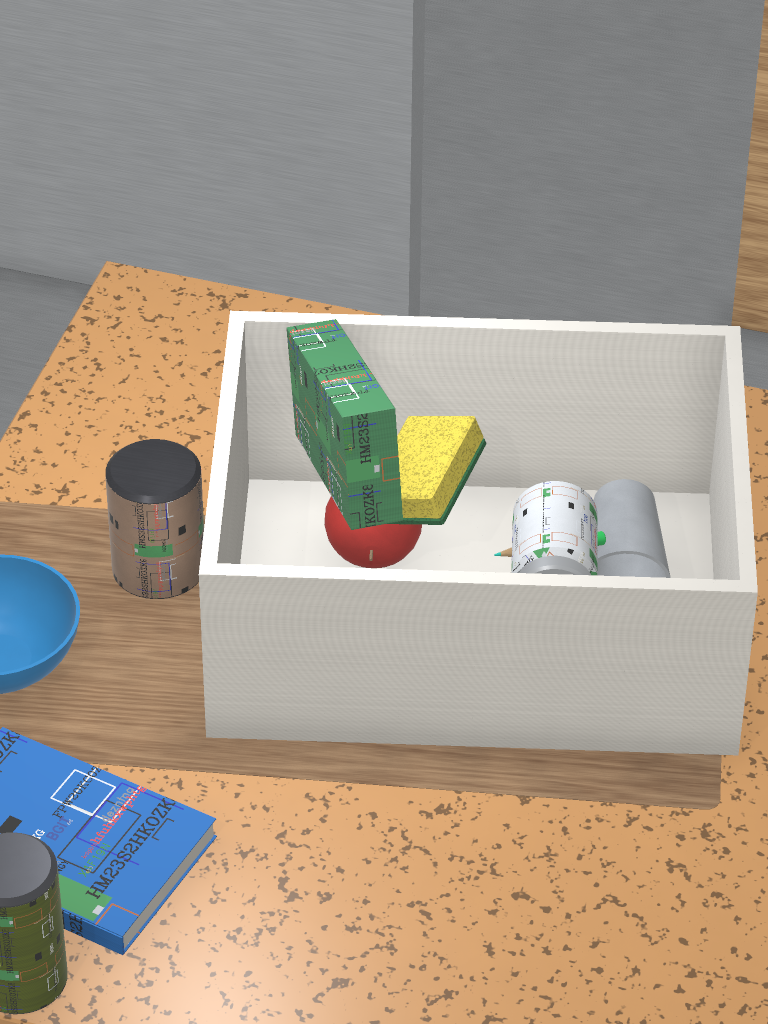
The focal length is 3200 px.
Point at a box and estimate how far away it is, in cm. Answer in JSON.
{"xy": [345, 424], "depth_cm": 235.3}
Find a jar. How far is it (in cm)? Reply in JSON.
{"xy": [555, 531], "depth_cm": 236.6}
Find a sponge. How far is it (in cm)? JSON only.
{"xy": [435, 464], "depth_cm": 246.0}
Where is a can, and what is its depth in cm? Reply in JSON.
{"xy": [155, 518], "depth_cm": 245.7}
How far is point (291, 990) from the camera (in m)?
2.235
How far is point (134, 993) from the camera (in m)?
2.232
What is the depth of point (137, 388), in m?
2.710
